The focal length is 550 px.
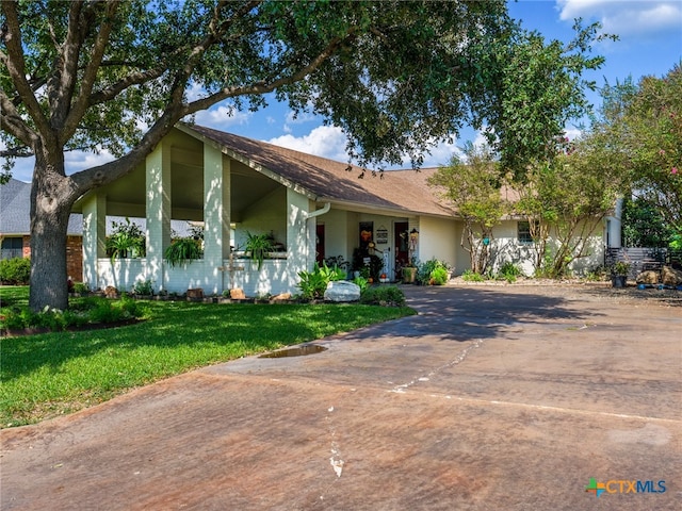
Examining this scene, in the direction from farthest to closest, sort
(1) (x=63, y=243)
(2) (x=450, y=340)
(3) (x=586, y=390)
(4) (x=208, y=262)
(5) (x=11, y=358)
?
(4) (x=208, y=262)
(1) (x=63, y=243)
(2) (x=450, y=340)
(5) (x=11, y=358)
(3) (x=586, y=390)

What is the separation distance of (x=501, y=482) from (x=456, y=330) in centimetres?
639

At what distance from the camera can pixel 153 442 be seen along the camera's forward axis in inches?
175

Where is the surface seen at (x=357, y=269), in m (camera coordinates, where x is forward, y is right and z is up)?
(21.02, 0.63, -0.55)

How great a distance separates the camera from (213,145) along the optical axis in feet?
49.3

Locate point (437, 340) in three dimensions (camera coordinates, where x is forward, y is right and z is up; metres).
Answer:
(8.80, 1.55, -1.36)

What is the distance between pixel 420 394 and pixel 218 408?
1.99 m

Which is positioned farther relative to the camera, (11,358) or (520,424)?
(11,358)

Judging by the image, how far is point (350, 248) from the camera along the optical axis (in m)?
21.0

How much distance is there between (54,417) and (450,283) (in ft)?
57.2

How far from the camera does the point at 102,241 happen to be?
18.2 m

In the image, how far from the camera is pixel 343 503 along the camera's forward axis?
3.29 metres

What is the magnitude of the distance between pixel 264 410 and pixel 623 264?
1883cm

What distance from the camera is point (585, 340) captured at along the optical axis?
339 inches

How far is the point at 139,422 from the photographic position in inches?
197

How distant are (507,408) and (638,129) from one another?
10.9 metres

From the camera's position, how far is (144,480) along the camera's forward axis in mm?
3727

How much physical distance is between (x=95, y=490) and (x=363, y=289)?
1060 cm

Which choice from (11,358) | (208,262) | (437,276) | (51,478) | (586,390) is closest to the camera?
(51,478)

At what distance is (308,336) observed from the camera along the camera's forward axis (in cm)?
907

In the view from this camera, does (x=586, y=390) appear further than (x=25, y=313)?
No

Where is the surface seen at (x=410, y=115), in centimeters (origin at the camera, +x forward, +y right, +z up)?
(1145, 146, 293)

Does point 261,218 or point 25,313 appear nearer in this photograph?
point 25,313
